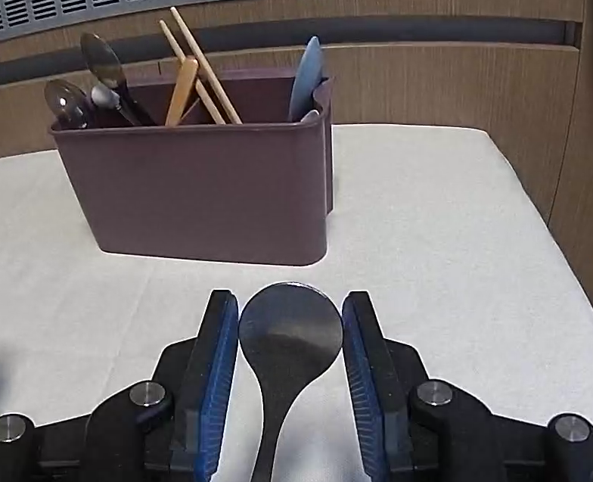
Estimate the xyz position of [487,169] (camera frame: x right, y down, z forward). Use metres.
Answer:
(0.170, -0.060, 0.386)

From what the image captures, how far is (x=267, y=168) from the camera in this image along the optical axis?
26.5 cm

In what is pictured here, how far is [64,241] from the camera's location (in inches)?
13.86

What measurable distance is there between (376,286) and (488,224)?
0.106 m

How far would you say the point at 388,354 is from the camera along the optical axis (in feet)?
0.311

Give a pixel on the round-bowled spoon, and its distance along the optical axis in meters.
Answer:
[290, 328], 0.126 meters

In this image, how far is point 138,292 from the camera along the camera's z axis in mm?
300

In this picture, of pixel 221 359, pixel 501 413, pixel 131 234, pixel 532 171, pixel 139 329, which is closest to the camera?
pixel 221 359

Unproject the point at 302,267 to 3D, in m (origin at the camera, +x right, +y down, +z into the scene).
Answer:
(0.004, 0.018, 0.310)

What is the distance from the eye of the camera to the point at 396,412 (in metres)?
0.077

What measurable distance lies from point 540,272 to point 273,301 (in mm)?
226

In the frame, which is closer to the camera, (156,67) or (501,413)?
(501,413)

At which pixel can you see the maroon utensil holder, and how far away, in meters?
[209,194], 0.284 meters

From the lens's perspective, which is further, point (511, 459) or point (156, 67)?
point (156, 67)

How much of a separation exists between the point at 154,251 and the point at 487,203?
0.257 metres

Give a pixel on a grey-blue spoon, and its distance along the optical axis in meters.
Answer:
[308, 77], 0.274 meters

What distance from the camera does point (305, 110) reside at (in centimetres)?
28.6

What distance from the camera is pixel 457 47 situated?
406 mm

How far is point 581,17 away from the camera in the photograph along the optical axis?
37.1 centimetres

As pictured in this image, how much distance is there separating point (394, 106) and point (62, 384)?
384 mm
